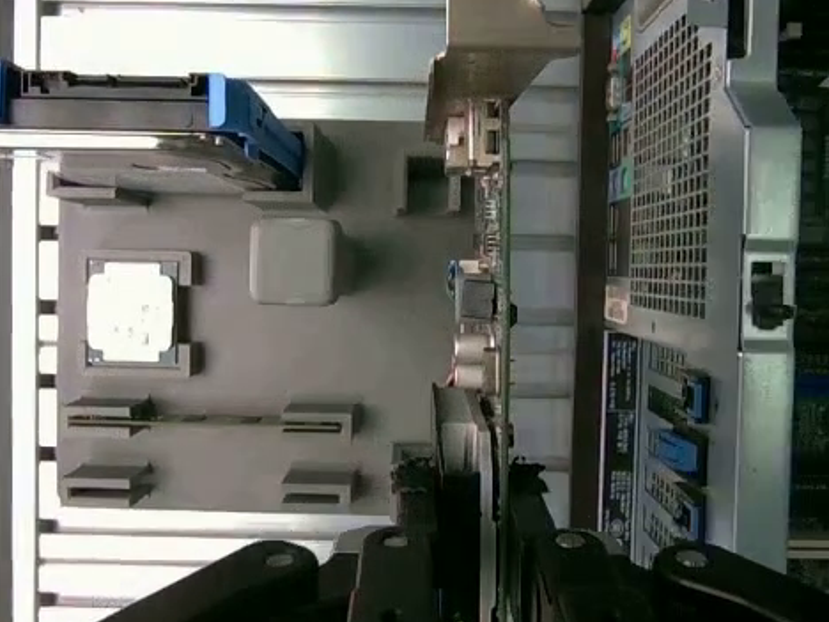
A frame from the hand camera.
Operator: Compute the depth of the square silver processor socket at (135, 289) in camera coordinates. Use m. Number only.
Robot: 0.351
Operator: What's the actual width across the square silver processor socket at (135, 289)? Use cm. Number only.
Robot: 4.9
